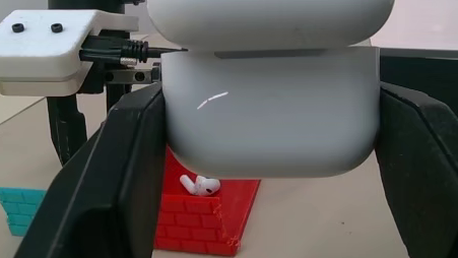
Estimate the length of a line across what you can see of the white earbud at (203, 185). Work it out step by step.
Real size ≈ 2.4 cm
Edges: (182, 184), (220, 187)
Apparent size = √((220 - 182)² + (187 - 184)²) = 38 px
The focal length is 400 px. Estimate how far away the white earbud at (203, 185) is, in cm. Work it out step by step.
Distance = focal length × real size / apparent size = 400 × 2.4 / 38 = 25.3 cm
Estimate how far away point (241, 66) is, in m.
0.09
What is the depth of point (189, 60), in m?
0.09
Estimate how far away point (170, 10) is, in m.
0.08
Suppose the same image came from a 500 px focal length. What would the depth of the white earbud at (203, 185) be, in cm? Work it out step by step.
Distance = focal length × real size / apparent size = 500 × 2.4 / 38 = 31.6 cm
